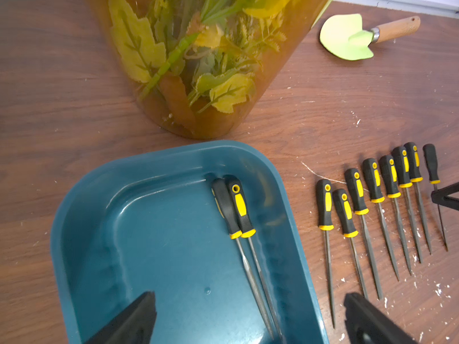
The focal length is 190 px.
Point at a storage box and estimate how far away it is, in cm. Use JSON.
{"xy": [165, 238], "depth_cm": 19.4}
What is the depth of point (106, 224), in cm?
17.3
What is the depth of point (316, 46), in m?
0.307
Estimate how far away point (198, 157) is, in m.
0.166
